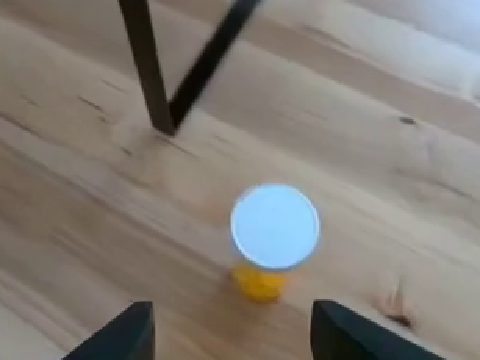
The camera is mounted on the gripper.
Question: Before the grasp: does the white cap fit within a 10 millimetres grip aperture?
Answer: No

